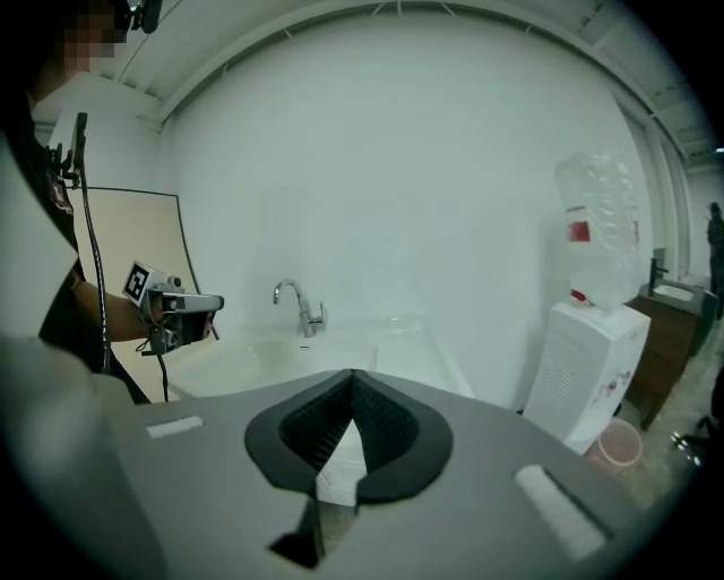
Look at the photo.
pixel 424,274 depth value:
0.646 m
pixel 244,330 minus pixel 330,214 depth:
0.174 m
depth of pixel 234,273:
0.816 m
depth to pixel 394,189:
0.608 m
depth of pixel 243,214:
0.744 m
